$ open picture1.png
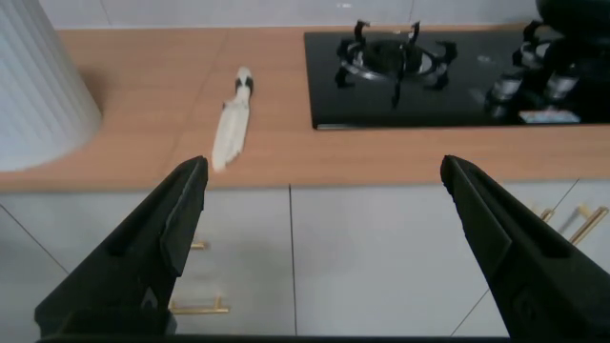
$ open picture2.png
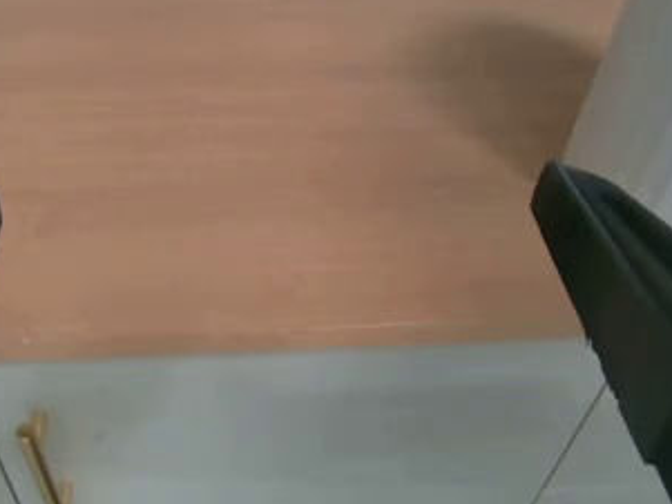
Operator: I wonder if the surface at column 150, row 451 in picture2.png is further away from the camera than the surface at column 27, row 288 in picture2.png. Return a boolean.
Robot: true
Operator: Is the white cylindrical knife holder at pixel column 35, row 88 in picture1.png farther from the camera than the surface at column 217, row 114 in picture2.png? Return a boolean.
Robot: false
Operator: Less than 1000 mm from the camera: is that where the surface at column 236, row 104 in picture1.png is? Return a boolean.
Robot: true
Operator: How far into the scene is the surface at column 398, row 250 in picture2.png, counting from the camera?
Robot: 443 mm
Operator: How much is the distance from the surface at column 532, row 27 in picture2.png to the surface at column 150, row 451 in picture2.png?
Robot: 466 mm
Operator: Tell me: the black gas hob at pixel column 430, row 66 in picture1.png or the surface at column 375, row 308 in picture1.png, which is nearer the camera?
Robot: the black gas hob at pixel column 430, row 66 in picture1.png
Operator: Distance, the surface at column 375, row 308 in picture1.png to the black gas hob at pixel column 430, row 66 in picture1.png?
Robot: 569 mm
